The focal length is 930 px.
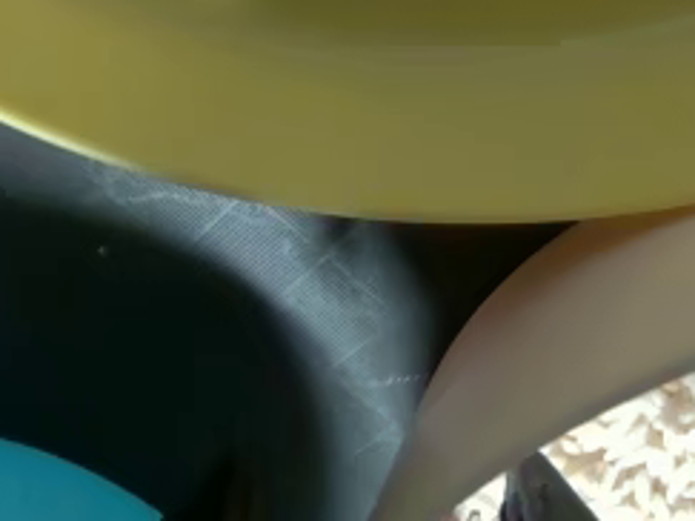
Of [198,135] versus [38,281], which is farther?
[38,281]

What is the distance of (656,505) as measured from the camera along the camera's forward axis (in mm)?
122

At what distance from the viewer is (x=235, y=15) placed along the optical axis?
0.315 feet

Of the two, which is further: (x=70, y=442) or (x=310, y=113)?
(x=70, y=442)

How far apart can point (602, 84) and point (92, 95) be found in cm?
5.0

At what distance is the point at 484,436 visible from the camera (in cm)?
7.6

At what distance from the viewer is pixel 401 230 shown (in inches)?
4.46

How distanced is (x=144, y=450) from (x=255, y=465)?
1.6 centimetres

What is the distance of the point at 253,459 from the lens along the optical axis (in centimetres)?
13.4

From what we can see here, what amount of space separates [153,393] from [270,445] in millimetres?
18

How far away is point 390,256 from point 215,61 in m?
0.034

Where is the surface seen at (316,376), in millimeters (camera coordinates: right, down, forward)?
(-4, 15, 125)

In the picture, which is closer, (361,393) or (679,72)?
(679,72)

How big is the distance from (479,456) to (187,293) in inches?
2.24

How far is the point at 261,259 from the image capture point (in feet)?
0.384

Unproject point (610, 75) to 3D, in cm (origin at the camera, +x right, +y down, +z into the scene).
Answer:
(2.6, -1.9, 9.1)

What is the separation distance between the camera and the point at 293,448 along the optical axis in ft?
0.434

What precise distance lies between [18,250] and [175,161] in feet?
0.134

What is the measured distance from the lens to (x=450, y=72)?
95mm

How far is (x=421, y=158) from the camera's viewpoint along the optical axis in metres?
0.090

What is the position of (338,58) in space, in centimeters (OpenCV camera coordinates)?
(-0.1, -2.1, 9.6)
